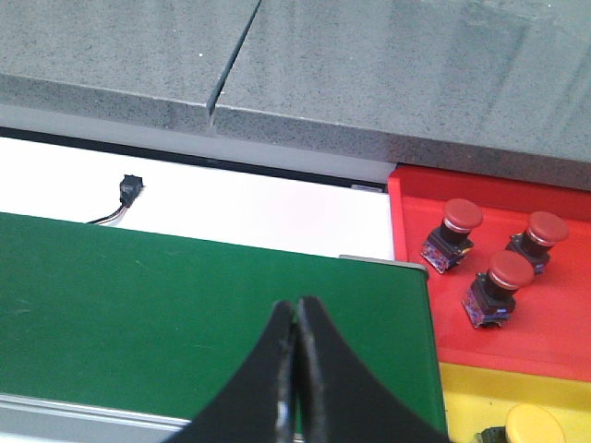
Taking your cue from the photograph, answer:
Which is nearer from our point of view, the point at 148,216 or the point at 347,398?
the point at 347,398

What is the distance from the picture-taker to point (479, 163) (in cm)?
50.9

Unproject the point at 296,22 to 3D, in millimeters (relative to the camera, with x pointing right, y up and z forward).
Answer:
(6, 279, 678)

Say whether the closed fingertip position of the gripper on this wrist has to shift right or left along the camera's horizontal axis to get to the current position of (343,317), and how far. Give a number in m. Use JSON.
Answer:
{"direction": "right", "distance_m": 0.036}

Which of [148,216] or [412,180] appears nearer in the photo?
[148,216]

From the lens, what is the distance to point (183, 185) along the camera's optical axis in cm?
54.0

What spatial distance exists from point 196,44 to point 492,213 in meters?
0.429

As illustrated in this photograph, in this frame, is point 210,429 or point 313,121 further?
point 313,121

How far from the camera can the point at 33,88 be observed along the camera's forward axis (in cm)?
50.7

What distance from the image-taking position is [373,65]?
23.81 inches

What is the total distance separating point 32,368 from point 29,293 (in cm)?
6.2

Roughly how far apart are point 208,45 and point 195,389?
44.8 cm

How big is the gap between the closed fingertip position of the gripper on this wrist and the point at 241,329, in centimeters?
23.0

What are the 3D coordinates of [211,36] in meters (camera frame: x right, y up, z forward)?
(-0.109, 0.235, 0.615)

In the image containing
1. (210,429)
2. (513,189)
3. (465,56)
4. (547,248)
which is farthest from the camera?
(465,56)

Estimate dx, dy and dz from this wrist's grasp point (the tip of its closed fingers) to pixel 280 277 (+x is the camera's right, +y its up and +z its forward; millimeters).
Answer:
(-13, -22, 255)

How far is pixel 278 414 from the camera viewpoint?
66mm

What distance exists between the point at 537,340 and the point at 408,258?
13.8cm

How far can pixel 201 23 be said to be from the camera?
2.103 feet

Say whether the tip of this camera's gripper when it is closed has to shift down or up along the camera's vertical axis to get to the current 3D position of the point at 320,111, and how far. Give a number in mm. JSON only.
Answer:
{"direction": "up", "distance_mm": 144}

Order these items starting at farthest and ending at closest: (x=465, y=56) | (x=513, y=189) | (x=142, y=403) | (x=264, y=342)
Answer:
1. (x=465, y=56)
2. (x=513, y=189)
3. (x=142, y=403)
4. (x=264, y=342)

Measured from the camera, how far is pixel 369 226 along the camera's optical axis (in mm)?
522

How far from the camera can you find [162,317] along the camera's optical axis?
336mm

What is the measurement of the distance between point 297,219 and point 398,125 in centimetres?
15.3

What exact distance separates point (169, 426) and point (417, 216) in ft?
1.183

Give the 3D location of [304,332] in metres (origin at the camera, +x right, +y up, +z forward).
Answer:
(0.002, -0.025, 0.093)

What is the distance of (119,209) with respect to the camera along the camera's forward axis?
19.56 inches
